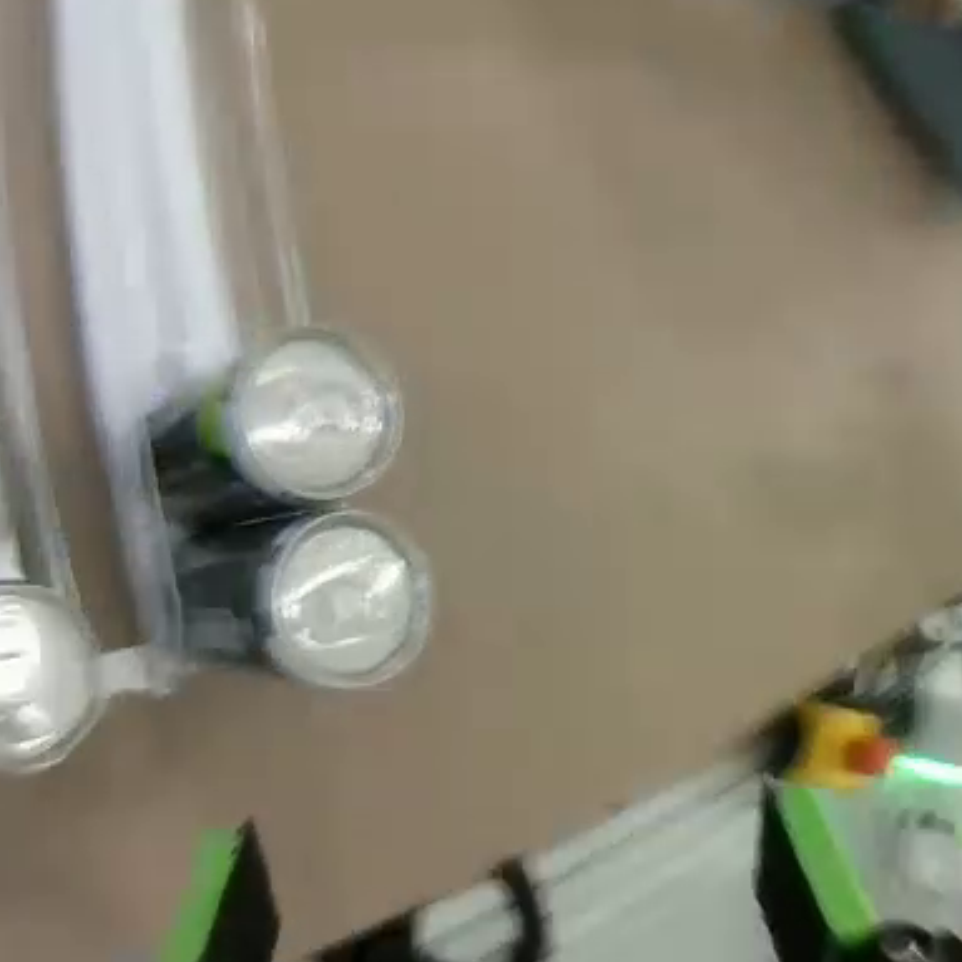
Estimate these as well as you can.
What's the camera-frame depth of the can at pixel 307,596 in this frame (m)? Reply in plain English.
The estimated depth of the can at pixel 307,596 from the camera is 0.265m.
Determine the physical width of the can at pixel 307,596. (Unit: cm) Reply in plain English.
To fit around the can at pixel 307,596, the fingers should spread 4.9cm.
